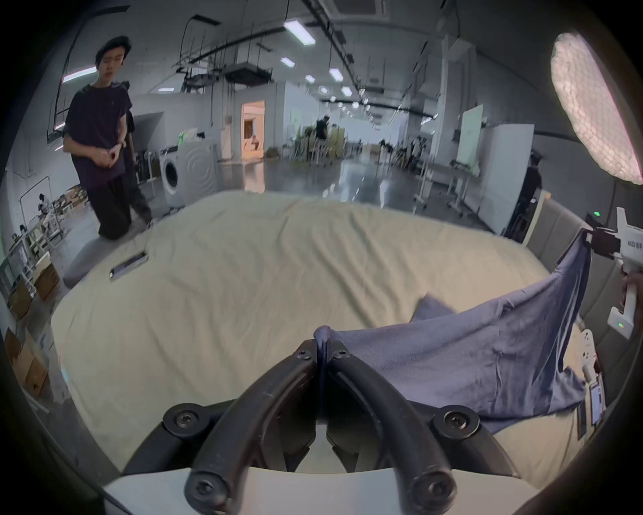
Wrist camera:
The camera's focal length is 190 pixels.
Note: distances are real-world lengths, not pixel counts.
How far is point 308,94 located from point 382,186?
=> about 5.26 m
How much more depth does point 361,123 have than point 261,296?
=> about 5.22 m
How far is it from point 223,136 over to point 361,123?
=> about 5.04 m
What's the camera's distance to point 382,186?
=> about 3.57 m
